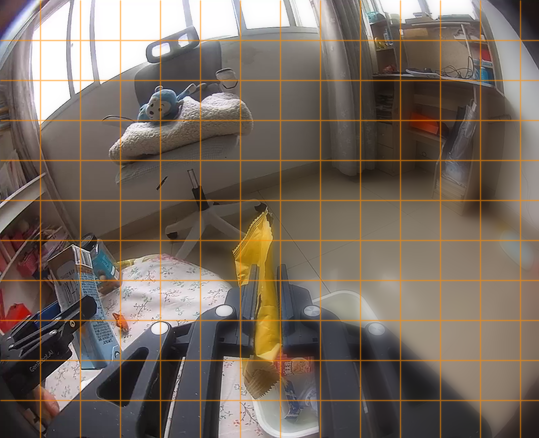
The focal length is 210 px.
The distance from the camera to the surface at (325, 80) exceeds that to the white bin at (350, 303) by 836 mm.
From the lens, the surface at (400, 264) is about 667 mm away.
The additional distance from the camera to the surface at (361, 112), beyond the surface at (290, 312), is 986 mm.
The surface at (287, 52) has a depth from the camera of 1023 mm.
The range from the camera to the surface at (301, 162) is 1435 mm.
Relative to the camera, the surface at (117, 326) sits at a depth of 330 mm.
